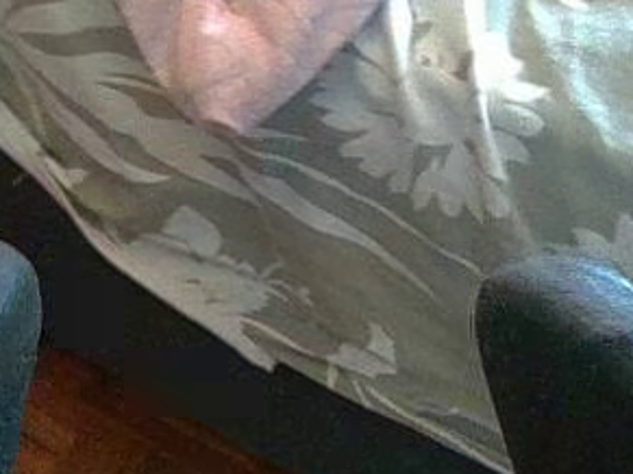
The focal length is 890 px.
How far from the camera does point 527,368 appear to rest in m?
0.094

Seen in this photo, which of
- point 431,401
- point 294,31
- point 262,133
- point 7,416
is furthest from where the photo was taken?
point 431,401

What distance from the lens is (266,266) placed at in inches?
18.66

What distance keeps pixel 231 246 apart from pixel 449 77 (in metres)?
0.167

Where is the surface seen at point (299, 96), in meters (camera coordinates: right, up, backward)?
(-0.009, 0.061, -0.387)

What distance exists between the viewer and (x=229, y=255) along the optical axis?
48.2cm

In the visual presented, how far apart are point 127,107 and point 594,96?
0.704ft

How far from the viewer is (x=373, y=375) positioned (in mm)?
481

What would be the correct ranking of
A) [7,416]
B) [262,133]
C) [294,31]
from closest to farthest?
[7,416] < [294,31] < [262,133]

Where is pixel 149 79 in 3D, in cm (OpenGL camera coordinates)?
(-8.1, 7.5, -41.4)

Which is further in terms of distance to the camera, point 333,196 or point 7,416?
point 333,196

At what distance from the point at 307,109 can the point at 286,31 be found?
1.88 inches

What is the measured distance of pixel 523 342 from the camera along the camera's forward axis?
9.5 cm

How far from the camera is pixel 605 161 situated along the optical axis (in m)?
0.359

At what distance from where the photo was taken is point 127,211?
481mm

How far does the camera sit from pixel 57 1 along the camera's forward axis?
0.406m

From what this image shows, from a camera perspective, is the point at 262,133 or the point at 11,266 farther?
the point at 262,133

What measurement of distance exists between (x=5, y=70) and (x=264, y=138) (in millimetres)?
160

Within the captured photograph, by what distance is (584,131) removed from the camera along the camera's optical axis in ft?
1.174

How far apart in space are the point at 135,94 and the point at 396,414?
0.225 m

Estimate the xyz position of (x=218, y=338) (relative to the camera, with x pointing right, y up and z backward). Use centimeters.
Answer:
(-6.1, -6.2, -53.1)

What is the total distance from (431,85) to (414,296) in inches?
4.47

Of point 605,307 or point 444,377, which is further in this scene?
point 444,377
